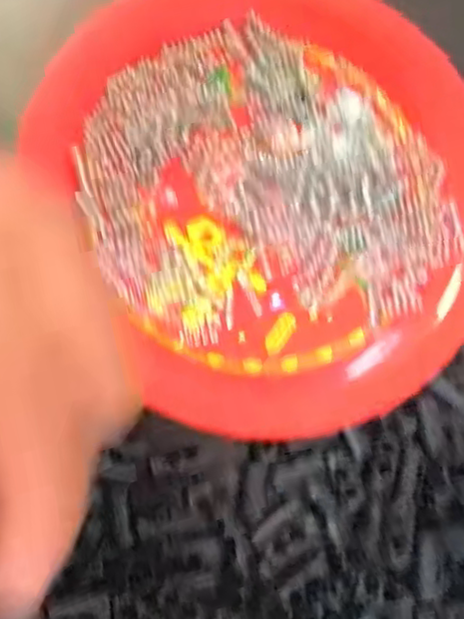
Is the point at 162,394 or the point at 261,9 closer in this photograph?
the point at 162,394

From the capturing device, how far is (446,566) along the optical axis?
22.2 cm

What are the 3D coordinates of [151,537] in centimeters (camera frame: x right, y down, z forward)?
(-2.5, 7.0, 21.3)

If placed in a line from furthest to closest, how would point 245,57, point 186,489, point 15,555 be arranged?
point 245,57 > point 186,489 > point 15,555

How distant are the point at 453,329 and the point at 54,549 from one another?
0.524 ft

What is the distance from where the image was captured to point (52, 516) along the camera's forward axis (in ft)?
0.390

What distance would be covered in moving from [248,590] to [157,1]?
0.203 meters

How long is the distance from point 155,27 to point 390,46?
90 mm

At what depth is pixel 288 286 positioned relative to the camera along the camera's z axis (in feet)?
0.786

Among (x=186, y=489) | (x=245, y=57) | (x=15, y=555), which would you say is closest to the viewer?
(x=15, y=555)

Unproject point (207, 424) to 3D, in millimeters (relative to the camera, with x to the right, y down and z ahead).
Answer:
(-8, 37, 220)

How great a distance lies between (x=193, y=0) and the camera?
9.46 inches

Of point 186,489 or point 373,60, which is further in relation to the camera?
point 373,60

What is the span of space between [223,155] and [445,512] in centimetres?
14.1

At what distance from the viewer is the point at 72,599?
20.5cm

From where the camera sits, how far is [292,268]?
23.9cm

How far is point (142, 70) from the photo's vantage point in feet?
0.777

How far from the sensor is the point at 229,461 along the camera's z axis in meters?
0.221

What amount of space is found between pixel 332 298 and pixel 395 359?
0.097ft

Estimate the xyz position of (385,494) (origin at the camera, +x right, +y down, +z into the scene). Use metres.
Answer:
(0.049, 0.059, 0.226)

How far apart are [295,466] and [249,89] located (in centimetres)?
13.6

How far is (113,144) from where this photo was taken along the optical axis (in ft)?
0.762

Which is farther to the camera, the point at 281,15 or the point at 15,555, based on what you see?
the point at 281,15
